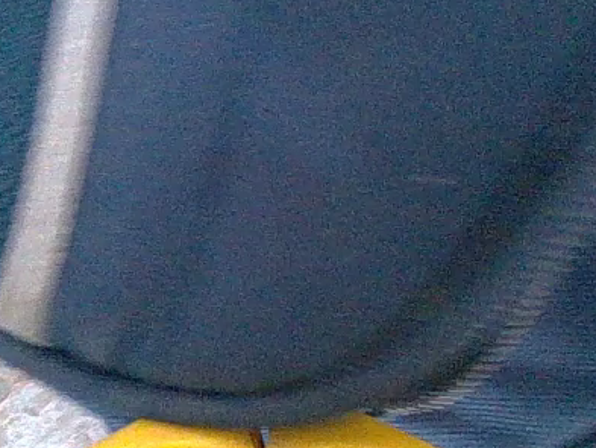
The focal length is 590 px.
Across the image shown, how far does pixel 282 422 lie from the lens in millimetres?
76

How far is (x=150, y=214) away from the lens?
3.41 inches

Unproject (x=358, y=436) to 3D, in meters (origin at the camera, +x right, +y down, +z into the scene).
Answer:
(0.007, 0.026, 0.075)

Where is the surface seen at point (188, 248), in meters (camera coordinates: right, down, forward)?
(-0.016, 0.003, 0.086)

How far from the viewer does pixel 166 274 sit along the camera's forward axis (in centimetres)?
8.6

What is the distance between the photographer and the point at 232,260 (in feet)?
0.280

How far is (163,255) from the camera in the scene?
8.6 cm

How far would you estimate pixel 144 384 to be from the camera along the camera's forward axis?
0.084 metres

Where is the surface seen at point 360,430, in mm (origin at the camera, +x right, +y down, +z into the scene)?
(8, 26, 77)

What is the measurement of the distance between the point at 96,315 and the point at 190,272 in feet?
0.052

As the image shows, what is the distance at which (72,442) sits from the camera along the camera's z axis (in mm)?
237

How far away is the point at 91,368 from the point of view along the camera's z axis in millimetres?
87

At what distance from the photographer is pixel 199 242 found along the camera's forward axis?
0.086 metres

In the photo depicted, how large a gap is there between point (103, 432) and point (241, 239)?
7.04 inches
